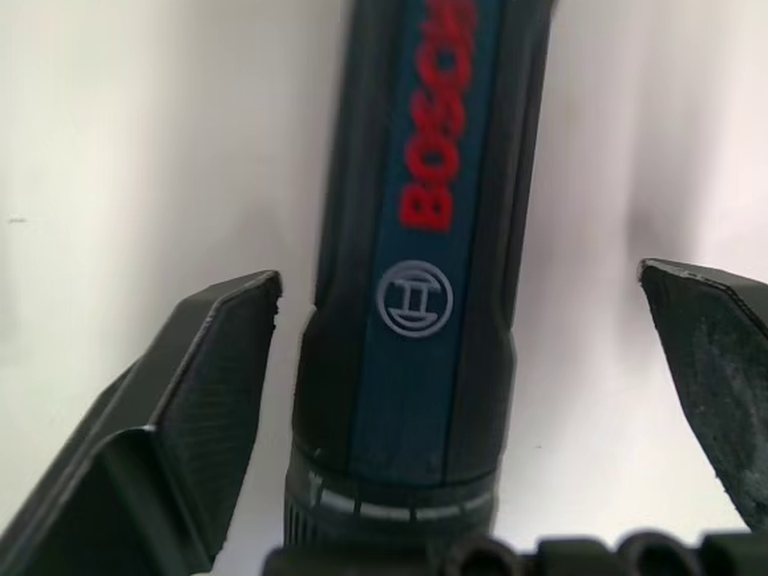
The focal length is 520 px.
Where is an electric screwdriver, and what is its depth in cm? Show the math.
Location: (405, 369)
Edge pixels: (323, 228), (520, 251)
Size in the image = sqrt((520 - 323)**2 + (251 - 228)**2) = 198 px
Physical size ~ 3.2 cm
Depth = focal length * physical size / size in the image = 520 * 3.2 / 198 = 8.4 cm
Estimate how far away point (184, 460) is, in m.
0.062
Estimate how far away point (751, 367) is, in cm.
7.0
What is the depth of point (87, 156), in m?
0.101
